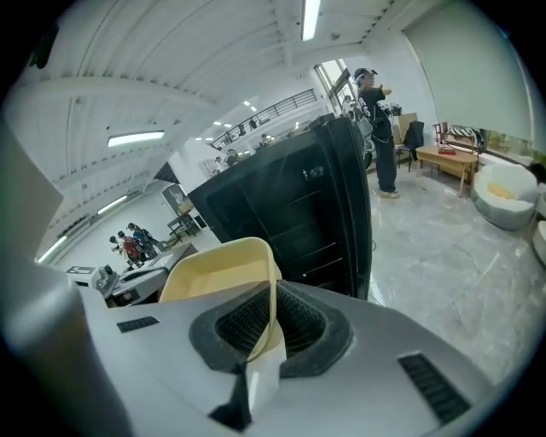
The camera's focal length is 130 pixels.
Operator: Of the two, the surface at <186, 156> and the surface at <310, 166>, which one is farther back?
Robot: the surface at <186, 156>
Operator: Relative to the camera, is the surface at <362, 200> farther off than the surface at <337, 151>? (yes/no)
Robot: yes
Operator: Is the surface at <362, 218> at a shallower depth than the surface at <271, 209>? (yes/no)
Robot: yes
Operator: distance from camera to the surface at <169, 148>? Round it. Don't use digits.
Robot: two hundred seventy-five centimetres
